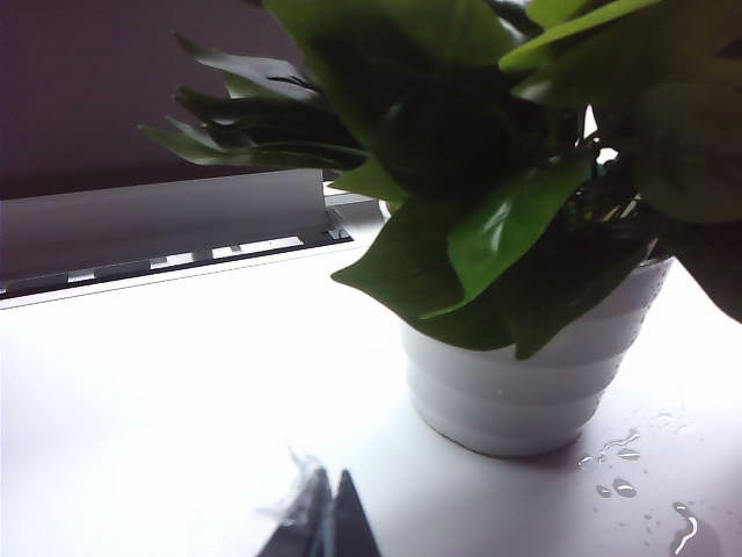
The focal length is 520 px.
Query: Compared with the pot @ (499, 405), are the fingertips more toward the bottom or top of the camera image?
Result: The fingertips are closer to the bottom edge than the pot @ (499, 405).
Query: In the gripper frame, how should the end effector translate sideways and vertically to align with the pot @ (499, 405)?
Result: Move 0.070 m to the right and 0.112 m down.
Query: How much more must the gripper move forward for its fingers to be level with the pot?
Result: 0.146 m from the fingertips.
